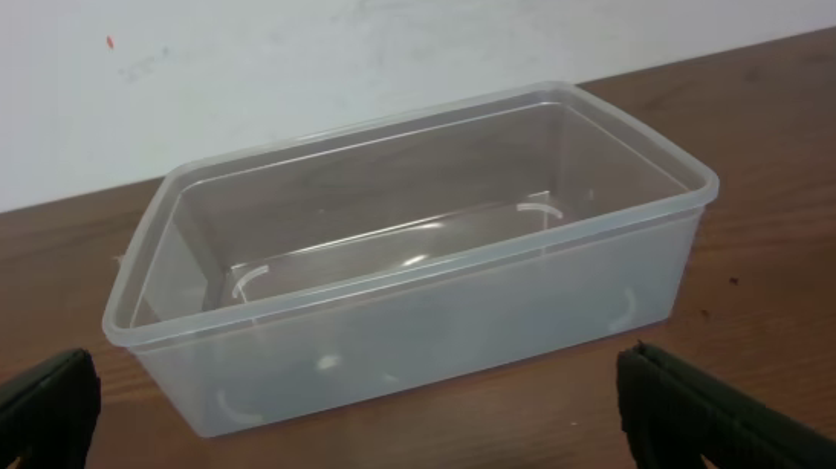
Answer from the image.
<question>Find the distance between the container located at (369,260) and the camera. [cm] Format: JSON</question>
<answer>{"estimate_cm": 40.3}</answer>
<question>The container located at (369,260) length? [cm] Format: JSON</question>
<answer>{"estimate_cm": 31.8}</answer>
